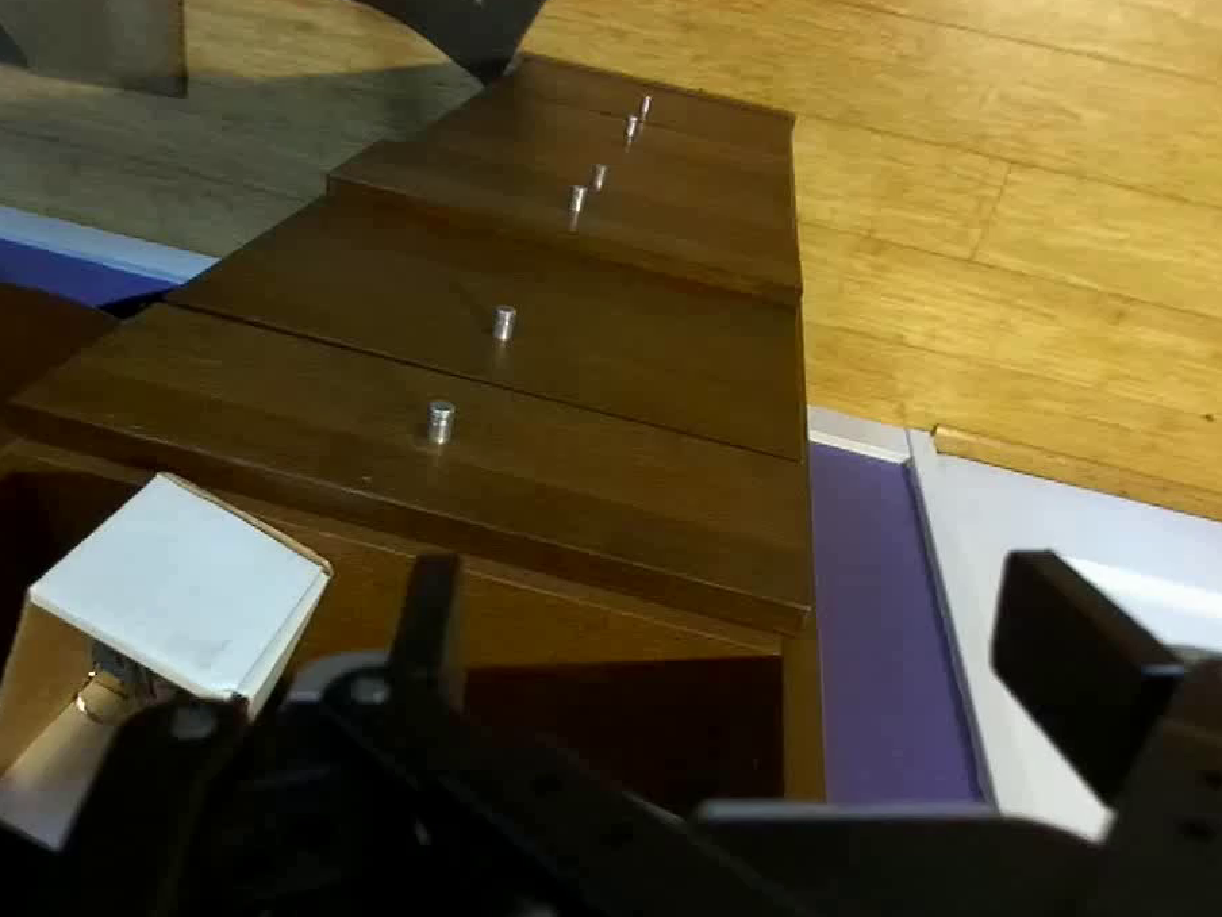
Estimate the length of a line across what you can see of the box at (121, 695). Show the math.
Real span ≈ 17.7 cm
Opposite edges: (44, 845), (222, 501)
Apparent span = √((222 − 44)² + (845 − 501)²) = 387 px
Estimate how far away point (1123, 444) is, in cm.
139.0
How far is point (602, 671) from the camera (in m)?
0.42
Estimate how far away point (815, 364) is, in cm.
142.9
